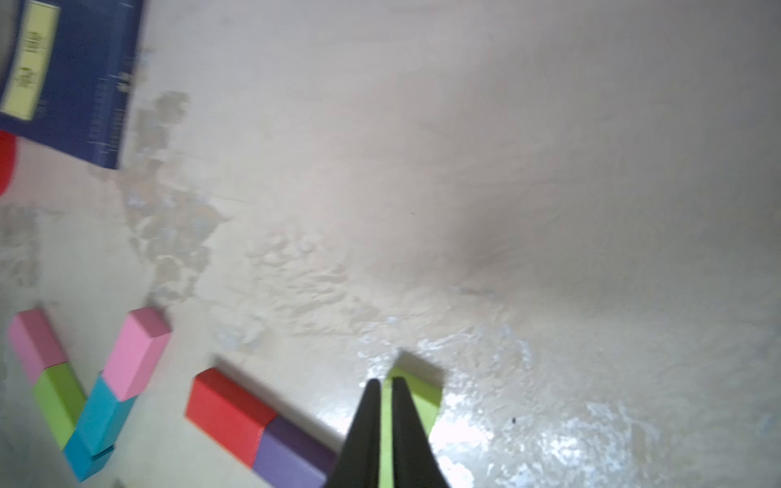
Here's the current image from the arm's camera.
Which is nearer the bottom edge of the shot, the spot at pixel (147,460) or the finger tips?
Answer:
The spot at pixel (147,460)
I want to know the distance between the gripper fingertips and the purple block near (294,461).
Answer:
Roughly 4.3 in
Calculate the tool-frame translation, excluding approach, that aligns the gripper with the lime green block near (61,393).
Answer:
11.1 in left, then 5.0 in down
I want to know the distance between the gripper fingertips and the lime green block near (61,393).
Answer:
Roughly 12.7 in
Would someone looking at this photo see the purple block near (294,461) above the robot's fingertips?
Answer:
No
